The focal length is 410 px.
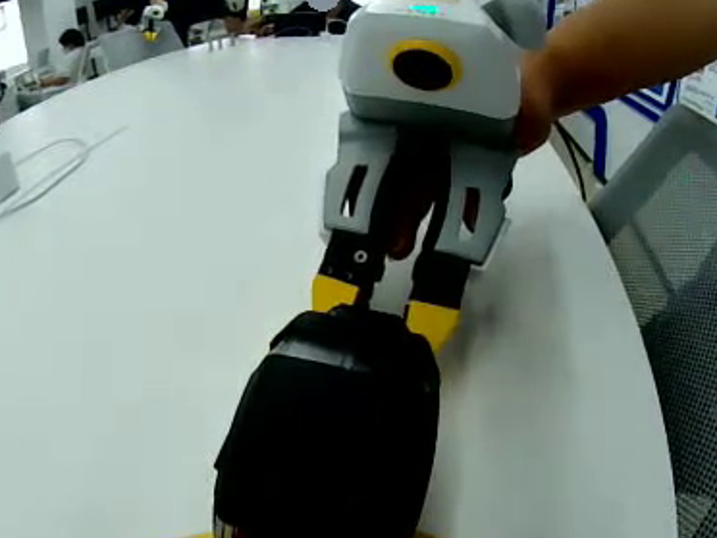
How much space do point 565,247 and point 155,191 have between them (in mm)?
347

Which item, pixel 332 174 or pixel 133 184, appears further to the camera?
pixel 133 184

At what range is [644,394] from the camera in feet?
0.628

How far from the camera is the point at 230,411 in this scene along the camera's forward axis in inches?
6.44

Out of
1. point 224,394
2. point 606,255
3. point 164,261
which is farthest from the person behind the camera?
point 606,255

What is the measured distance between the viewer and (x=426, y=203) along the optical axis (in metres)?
0.207

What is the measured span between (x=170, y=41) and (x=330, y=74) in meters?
0.957

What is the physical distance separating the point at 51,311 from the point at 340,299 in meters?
0.185

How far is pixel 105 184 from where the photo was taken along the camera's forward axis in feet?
1.121

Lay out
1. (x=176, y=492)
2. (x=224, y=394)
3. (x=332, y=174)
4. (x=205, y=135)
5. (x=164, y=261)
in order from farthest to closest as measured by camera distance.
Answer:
(x=205, y=135) > (x=164, y=261) > (x=332, y=174) > (x=224, y=394) > (x=176, y=492)

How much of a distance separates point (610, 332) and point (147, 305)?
287 mm

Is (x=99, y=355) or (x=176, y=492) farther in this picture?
(x=99, y=355)

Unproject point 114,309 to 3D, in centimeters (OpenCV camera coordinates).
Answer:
(-14.1, 1.9, 20.7)

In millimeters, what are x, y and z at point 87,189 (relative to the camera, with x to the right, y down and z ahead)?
(-258, -90, 332)

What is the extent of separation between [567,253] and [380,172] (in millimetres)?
194

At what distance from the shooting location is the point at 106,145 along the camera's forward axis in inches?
17.11

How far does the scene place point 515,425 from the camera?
0.171 m

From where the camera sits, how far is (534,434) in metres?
0.167

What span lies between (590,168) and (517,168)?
2881 mm

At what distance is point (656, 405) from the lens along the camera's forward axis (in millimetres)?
185

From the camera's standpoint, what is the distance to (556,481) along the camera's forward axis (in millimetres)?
148

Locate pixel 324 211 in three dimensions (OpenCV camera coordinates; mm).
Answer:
(-15, -27, 186)

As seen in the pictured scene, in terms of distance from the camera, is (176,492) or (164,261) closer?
(176,492)
